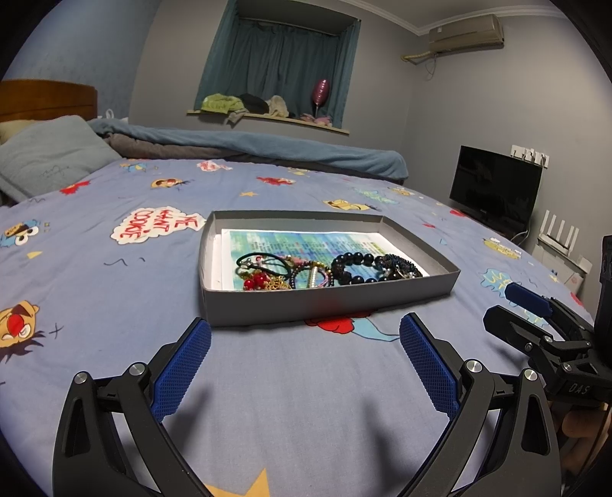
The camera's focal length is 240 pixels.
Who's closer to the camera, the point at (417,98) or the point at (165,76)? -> The point at (165,76)
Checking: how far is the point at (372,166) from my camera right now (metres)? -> 1.18 meters
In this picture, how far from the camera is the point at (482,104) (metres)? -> 1.23 meters
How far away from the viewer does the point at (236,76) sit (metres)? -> 2.09 meters
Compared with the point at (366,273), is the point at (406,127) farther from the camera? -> Yes
